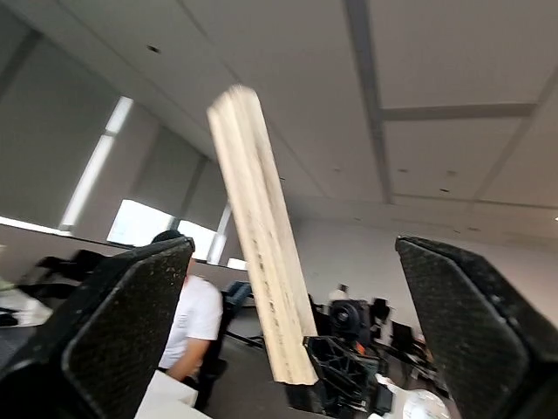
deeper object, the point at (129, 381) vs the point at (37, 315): The point at (37, 315)
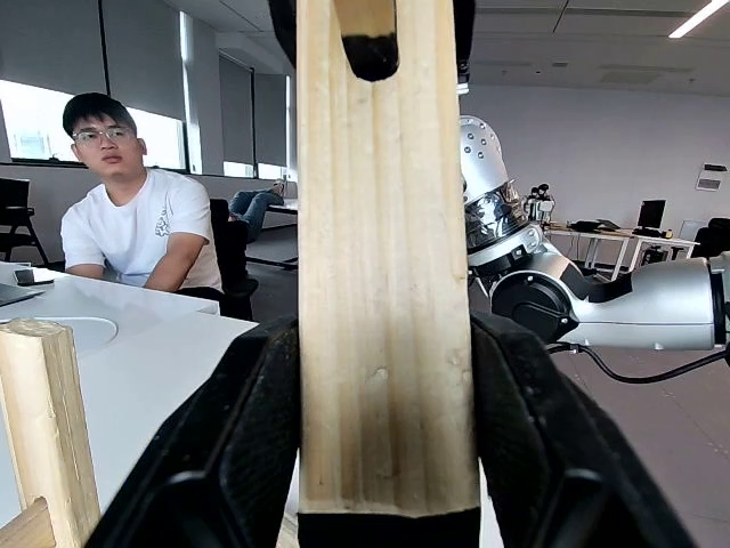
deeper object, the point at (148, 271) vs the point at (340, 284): The point at (148, 271)
